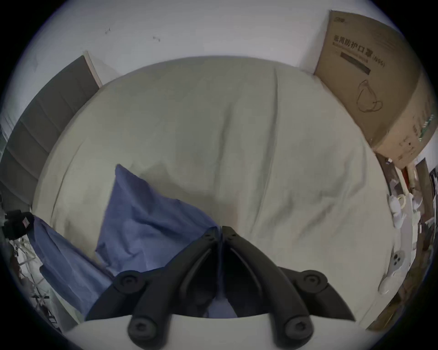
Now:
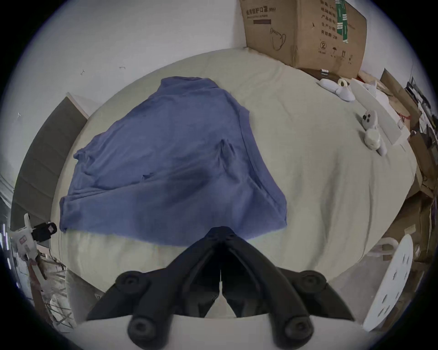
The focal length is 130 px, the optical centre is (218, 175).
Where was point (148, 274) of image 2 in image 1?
on the gripper
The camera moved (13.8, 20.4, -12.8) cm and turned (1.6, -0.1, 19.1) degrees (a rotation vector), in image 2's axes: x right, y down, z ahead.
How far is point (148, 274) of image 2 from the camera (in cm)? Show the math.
In image 1: it moves with the camera, so can't triangulate
Estimated depth: about 4.8 cm
